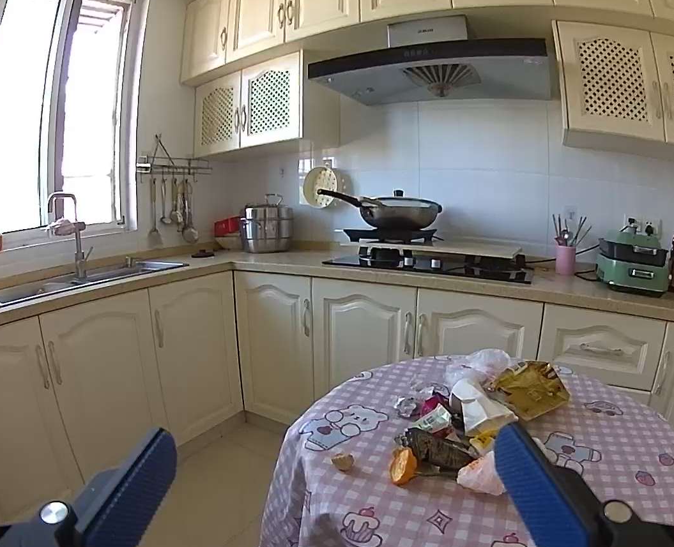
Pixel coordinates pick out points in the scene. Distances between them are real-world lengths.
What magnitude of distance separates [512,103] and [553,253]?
2.265ft

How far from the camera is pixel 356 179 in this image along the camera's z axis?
6.435ft

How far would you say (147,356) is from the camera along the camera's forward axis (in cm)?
130.4

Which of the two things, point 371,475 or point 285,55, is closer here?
point 371,475

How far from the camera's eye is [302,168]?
2112 millimetres

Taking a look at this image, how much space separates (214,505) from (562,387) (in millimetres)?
1230

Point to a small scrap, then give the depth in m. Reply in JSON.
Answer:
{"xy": [344, 461], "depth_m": 0.410}

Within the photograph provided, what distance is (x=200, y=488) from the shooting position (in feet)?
4.209

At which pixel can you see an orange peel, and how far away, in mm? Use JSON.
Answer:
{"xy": [402, 466], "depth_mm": 388}

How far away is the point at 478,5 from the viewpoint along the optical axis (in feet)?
3.696

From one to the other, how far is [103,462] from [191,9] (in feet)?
7.797

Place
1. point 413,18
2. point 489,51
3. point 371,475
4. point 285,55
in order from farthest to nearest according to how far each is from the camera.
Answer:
point 285,55 → point 413,18 → point 489,51 → point 371,475

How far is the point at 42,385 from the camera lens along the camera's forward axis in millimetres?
933

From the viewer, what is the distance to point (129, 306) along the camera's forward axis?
48.53 inches

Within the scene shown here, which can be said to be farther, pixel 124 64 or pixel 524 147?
pixel 124 64

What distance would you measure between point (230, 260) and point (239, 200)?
0.808m

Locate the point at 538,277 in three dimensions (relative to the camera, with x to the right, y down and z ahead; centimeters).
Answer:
(72.0, -0.1, 128.4)

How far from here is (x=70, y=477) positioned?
0.984 metres

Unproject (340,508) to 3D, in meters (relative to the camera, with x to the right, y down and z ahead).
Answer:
(0.004, 0.236, 0.347)
